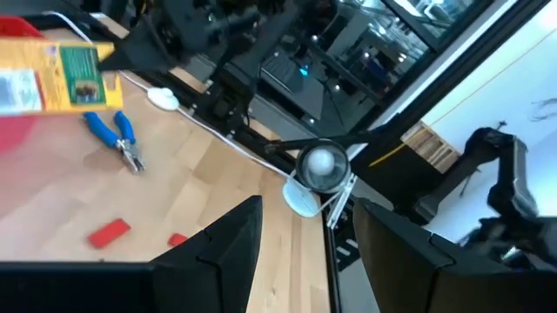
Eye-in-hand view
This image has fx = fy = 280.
Operator: Estimate how much forward motion is left before the fingertips come level with the small red bin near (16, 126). (in cm) Number only.
Robot: 23.1
Operator: In image terms, is the small red bin left of the end effector?
Robot: Yes.
